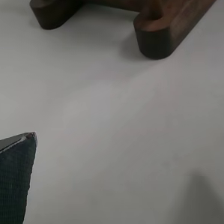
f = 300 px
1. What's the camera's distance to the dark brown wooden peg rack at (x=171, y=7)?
16.1 cm.
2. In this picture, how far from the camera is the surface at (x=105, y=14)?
21.4 cm.
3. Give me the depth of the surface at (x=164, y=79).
15.8 cm.
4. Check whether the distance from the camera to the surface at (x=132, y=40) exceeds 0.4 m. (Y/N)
N.
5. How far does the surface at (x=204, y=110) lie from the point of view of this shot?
13.6 cm.
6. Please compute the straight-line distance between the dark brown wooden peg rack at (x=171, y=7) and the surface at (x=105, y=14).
6.6 cm.
